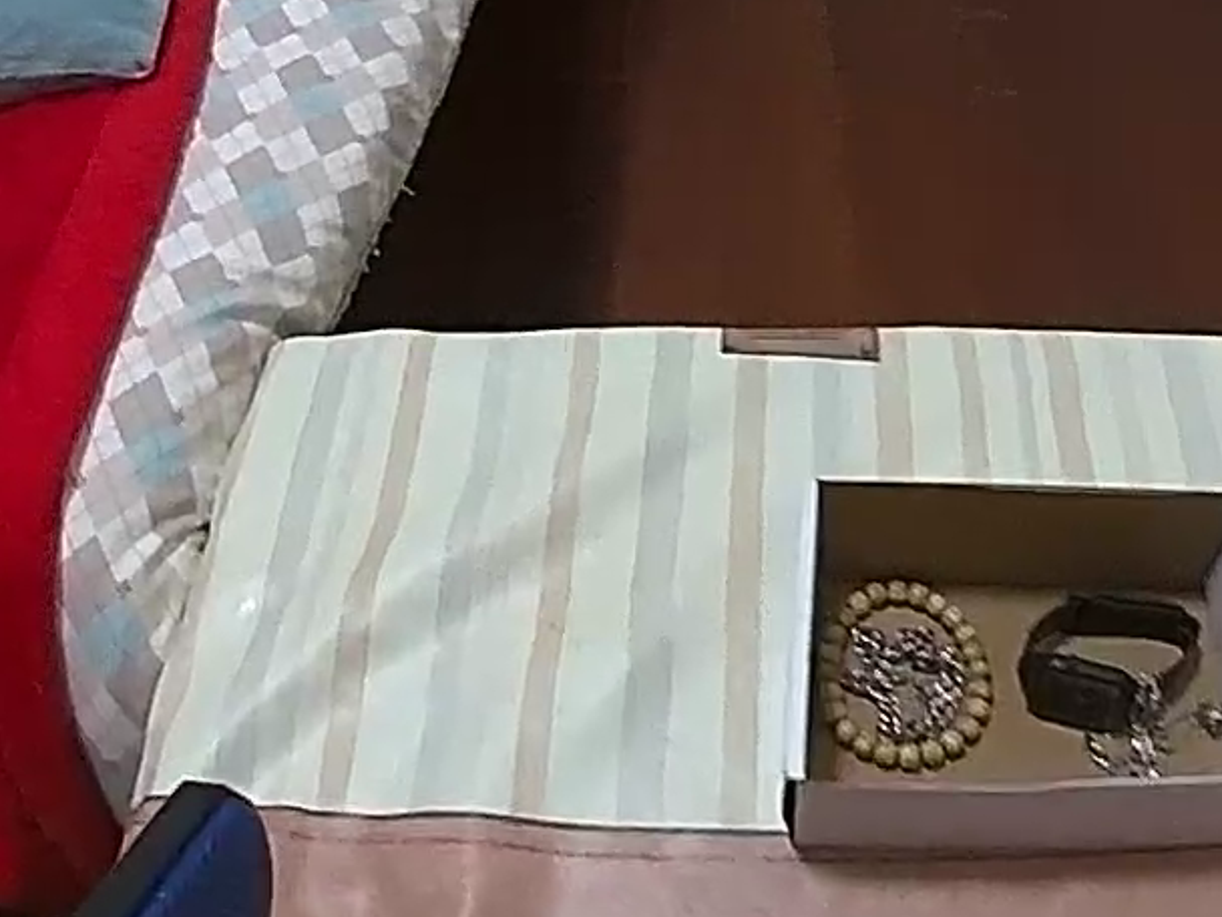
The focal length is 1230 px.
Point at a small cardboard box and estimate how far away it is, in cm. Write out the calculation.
Position in the image: (999, 549)
Edges: (1048, 487), (1048, 853)
Span in pixels = 853 - 487 = 366 px
Physical span ≈ 13.4 cm
Distance = focal length · physical span / span in pixels = 1230 · 13.4 / 366 = 45.0 cm
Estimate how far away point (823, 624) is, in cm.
48.0
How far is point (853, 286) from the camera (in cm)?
119.9
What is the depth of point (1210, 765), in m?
0.444
